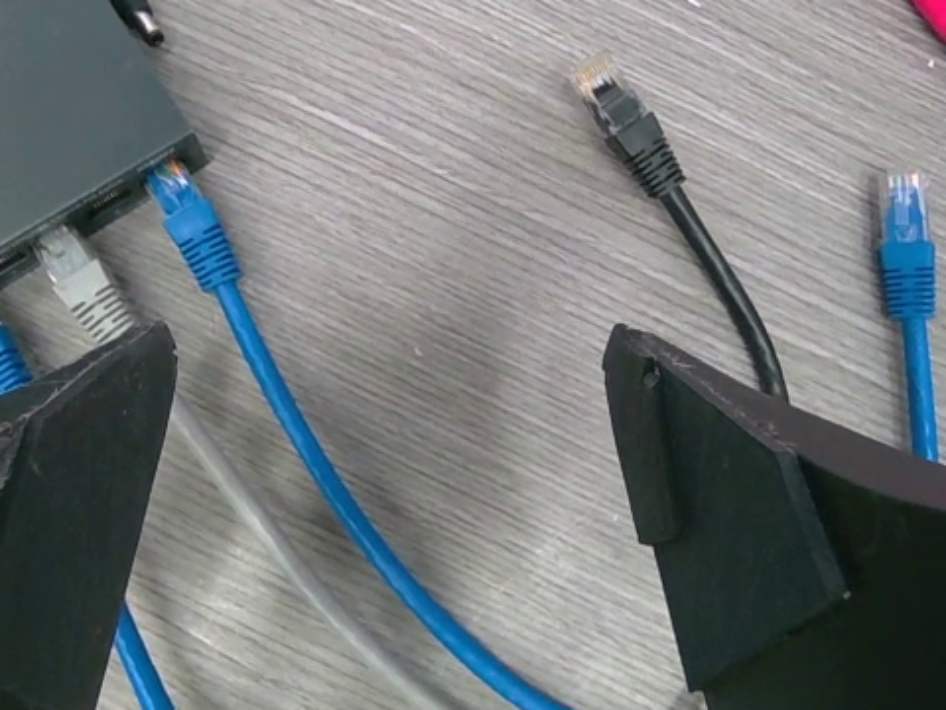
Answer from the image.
Would you say the barrel connector located at [140, 10] is less than 6.7 cm from the gripper's fingertips? (Y/N)
N
Would you say the loose blue plug located at [899, 229] is less than 40 cm from the gripper's fingertips? (Y/N)
Y
Would you say the loose black plug located at [619, 111] is less than 5 cm from the gripper's fingertips? (Y/N)
N
